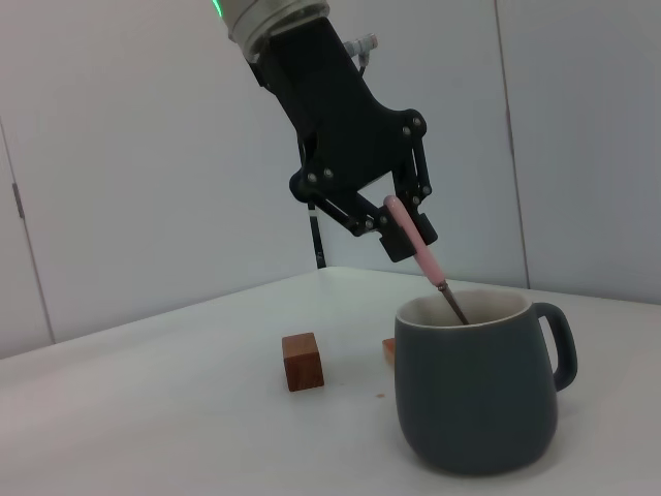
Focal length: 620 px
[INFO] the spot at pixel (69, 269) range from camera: 84.0 cm
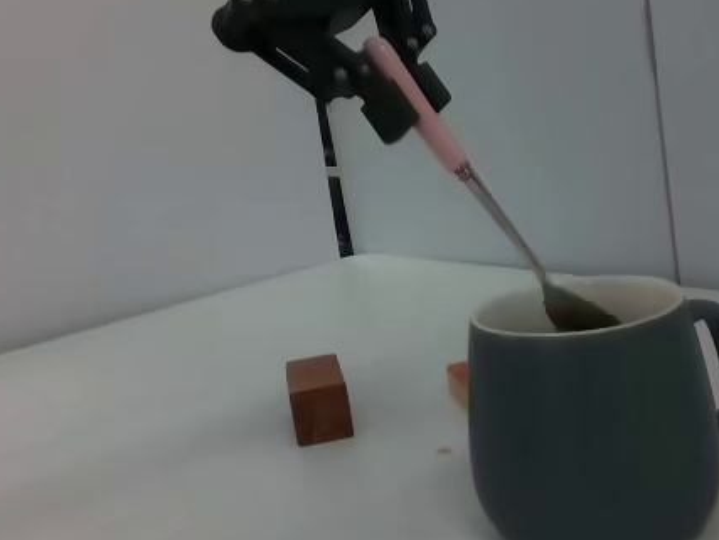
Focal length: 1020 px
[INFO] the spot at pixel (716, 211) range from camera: 67.9 cm
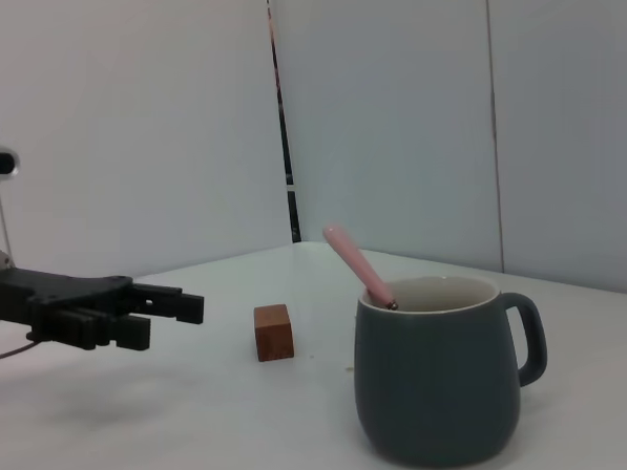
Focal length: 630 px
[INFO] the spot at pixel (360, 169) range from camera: 89.4 cm
